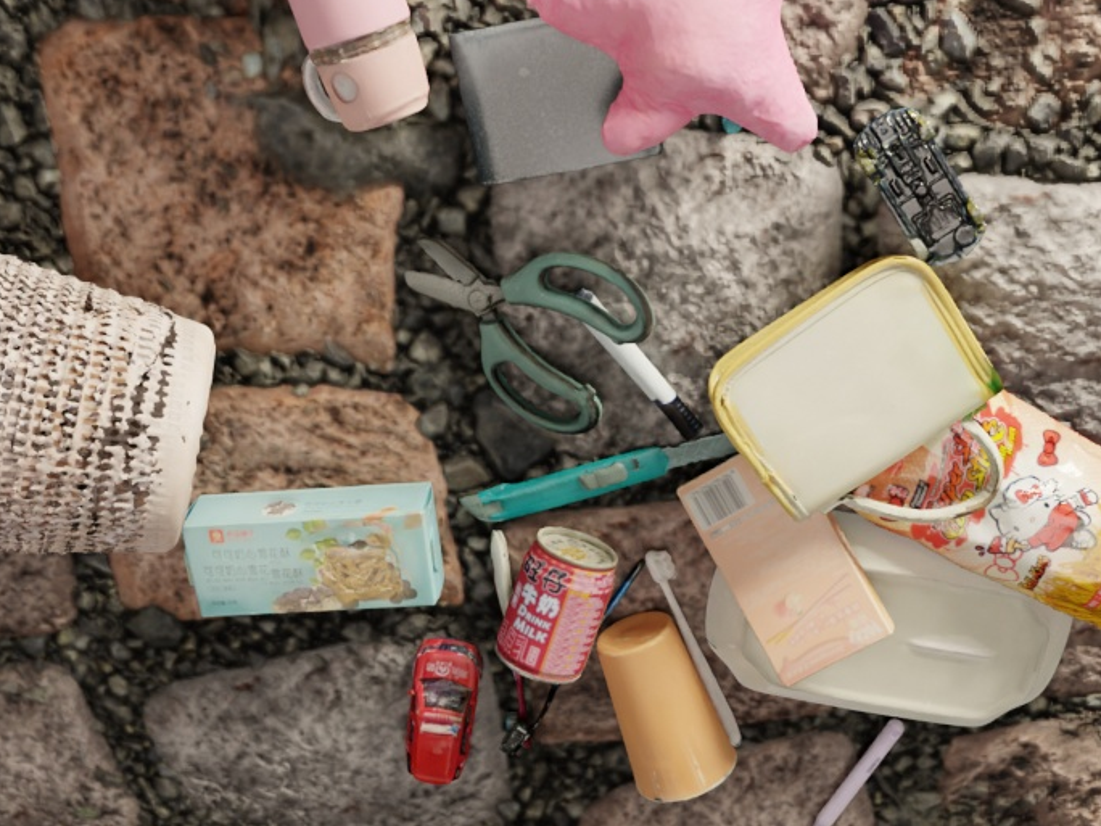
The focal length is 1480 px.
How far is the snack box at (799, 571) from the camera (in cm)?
101.2
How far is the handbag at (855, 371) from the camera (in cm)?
96.3
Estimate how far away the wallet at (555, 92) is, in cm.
91.6
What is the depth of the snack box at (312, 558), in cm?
103.8
